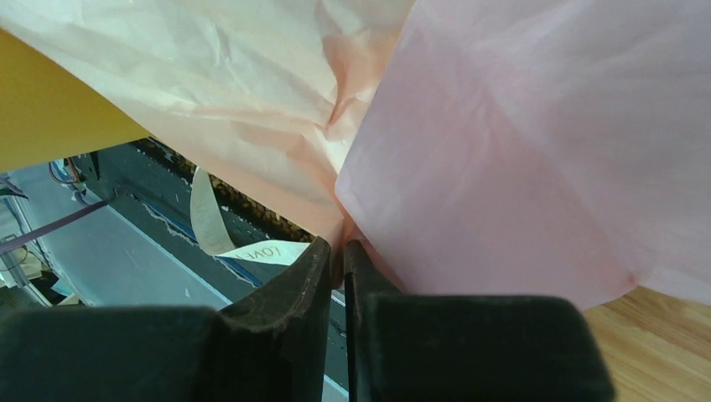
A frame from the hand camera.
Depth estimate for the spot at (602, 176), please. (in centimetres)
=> 13.7 cm or so.
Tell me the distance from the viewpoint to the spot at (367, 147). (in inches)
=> Somewhere near 6.1 in.
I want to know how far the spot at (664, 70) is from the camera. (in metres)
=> That's 0.113 m.
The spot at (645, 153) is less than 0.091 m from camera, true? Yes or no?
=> No
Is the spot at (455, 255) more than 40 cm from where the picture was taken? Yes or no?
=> No
